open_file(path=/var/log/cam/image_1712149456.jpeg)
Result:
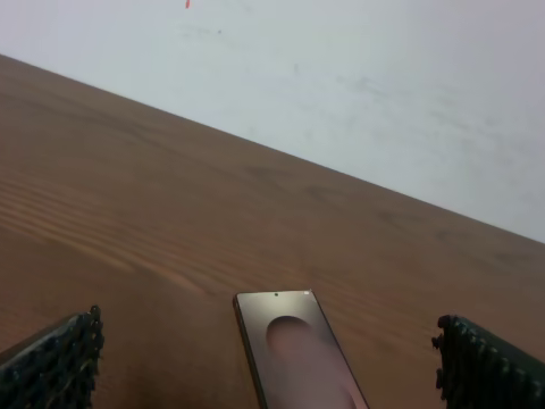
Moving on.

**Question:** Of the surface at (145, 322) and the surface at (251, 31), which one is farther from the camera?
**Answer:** The surface at (251, 31), by depth.

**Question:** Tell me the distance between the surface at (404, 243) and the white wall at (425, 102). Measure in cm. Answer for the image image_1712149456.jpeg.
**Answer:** Close to 22.3 centimeters.

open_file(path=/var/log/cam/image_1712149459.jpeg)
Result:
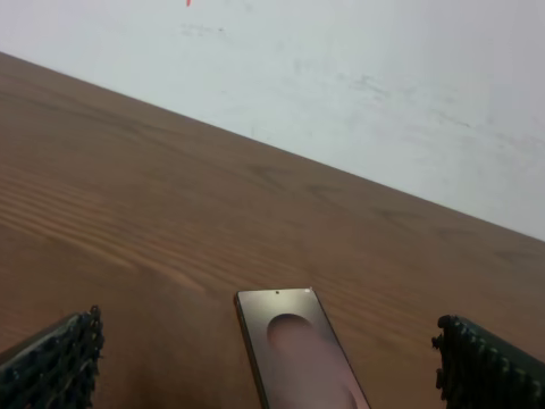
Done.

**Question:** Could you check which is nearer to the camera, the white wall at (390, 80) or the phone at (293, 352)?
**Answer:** The phone is closest.

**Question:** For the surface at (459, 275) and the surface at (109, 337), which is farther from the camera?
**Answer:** That's the surface at (459, 275).

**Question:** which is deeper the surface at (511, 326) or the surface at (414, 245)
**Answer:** The surface at (414, 245) is further away.

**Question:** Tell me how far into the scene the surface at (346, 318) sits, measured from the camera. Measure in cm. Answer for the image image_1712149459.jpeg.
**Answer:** Its depth is about 34.0 centimeters.

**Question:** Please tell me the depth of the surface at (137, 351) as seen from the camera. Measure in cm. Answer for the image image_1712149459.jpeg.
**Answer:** Maybe 25.4 centimeters.

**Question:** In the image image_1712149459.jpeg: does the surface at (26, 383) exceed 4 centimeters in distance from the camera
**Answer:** Yes

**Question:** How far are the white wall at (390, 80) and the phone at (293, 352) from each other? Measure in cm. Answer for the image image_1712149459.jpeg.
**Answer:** Roughly 42.9 centimeters.

